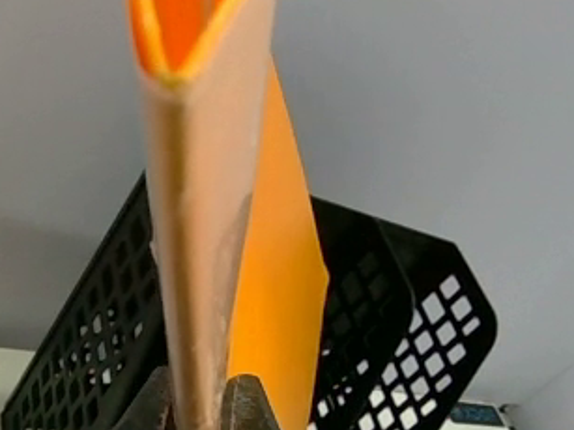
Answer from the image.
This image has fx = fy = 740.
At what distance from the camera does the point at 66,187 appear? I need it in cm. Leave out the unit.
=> 51.7
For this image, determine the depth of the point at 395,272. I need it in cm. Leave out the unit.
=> 47.9
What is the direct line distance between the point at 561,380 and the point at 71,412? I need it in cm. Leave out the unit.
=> 75.4
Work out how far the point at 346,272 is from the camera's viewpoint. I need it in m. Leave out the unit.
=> 0.517
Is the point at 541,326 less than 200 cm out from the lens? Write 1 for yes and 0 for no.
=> 1
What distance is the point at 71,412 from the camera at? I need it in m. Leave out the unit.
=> 0.435
